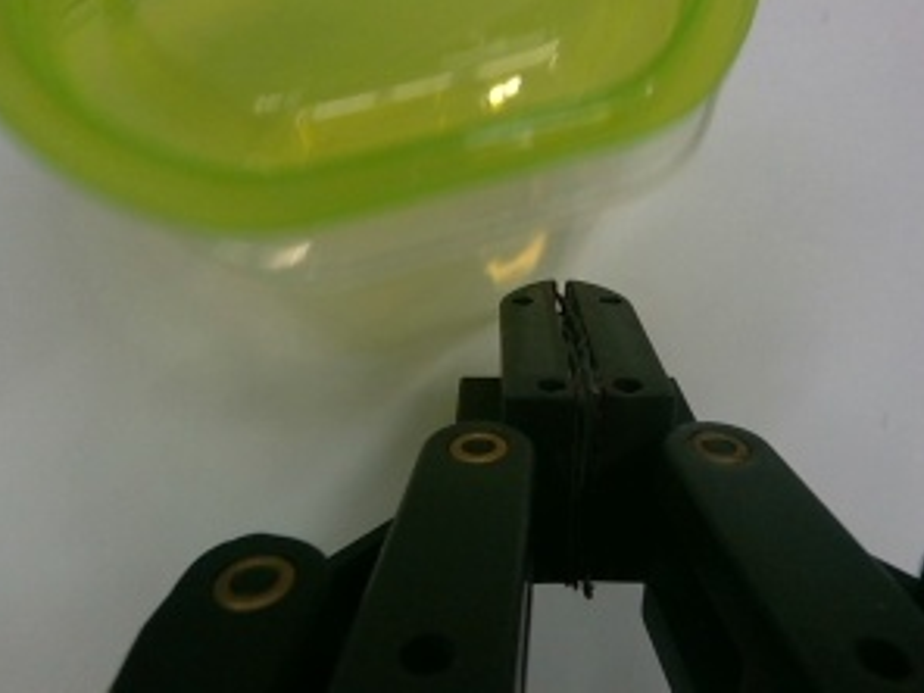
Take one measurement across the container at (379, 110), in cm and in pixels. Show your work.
True size ≈ 14.9 cm
Opposite edges: (23, 138), (697, 138)
Size in the image = 697 − 23 = 674 px
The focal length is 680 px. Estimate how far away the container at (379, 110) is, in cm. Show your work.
Depth = focal length × true size / size in the image = 680 × 14.9 / 674 = 15.0 cm
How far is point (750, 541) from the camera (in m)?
0.058
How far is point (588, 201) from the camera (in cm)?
14.6
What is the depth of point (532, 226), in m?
0.142
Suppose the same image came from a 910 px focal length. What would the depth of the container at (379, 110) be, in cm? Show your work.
Depth = focal length × true size / size in the image = 910 × 14.9 / 674 = 20.1 cm
